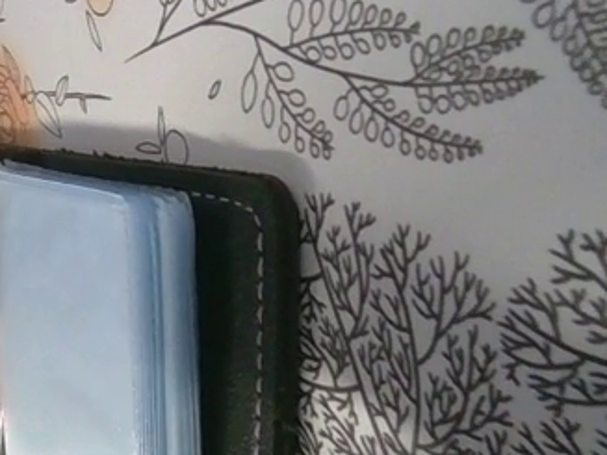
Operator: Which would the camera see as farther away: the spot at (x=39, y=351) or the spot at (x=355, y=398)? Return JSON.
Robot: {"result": "spot at (x=39, y=351)"}
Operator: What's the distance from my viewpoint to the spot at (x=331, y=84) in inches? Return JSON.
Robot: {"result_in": 3}
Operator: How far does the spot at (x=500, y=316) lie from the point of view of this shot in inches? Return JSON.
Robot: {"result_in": 3}
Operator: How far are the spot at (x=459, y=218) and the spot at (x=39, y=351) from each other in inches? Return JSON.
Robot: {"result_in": 3}
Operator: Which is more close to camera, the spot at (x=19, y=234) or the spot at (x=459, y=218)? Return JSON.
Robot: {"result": "spot at (x=459, y=218)"}
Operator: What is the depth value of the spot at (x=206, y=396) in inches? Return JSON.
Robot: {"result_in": 4}
